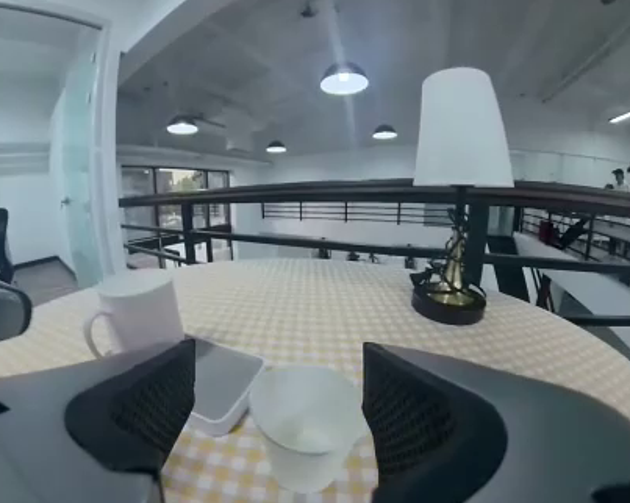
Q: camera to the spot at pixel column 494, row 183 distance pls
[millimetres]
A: Roughly 277 millimetres.
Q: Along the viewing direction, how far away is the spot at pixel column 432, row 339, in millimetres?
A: Its depth is about 317 millimetres.
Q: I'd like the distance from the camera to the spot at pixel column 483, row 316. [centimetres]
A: 36.9 centimetres, roughly.
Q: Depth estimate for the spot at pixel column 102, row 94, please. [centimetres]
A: 102.7 centimetres or so.
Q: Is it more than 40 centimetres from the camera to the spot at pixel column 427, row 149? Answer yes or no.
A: No
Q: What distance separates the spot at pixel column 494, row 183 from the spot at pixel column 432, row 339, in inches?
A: Around 9.0 inches.
